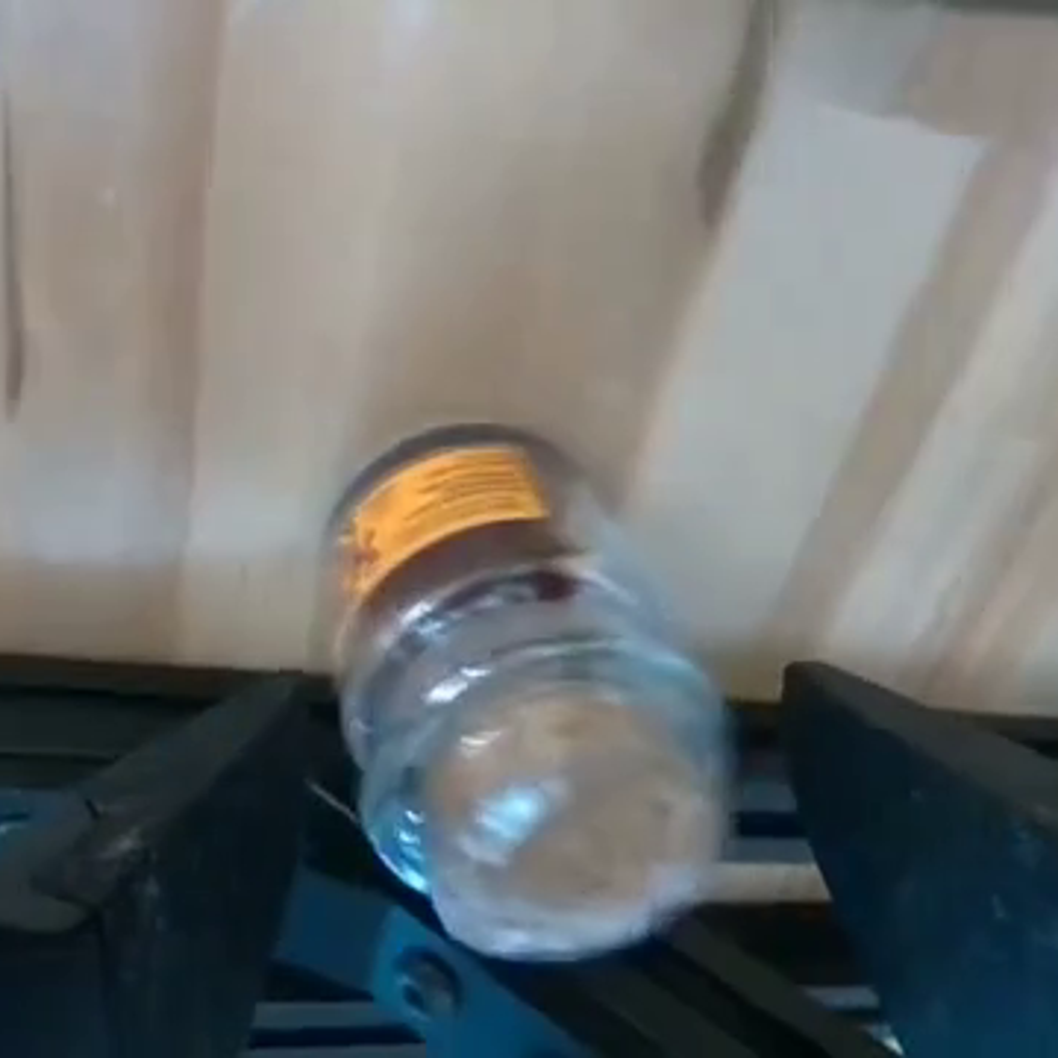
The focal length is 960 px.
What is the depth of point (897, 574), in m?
0.175
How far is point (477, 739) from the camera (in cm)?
9.9
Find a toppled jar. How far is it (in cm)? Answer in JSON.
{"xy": [533, 706], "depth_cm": 10.0}
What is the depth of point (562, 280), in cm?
13.2
